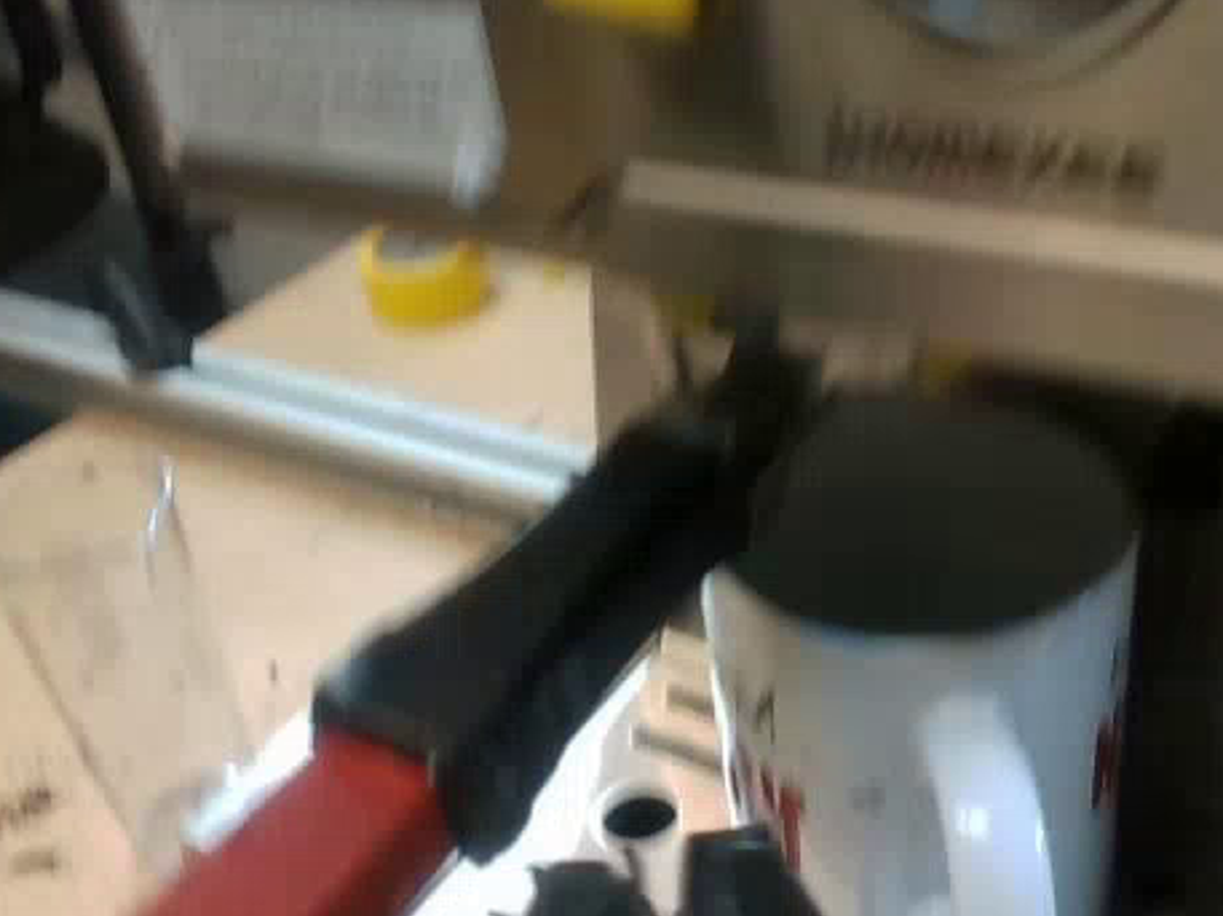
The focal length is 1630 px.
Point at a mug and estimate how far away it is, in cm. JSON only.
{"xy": [919, 625], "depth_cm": 28.2}
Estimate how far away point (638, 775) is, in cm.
39.9
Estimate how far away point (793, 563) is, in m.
0.298
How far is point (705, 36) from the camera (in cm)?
19.5
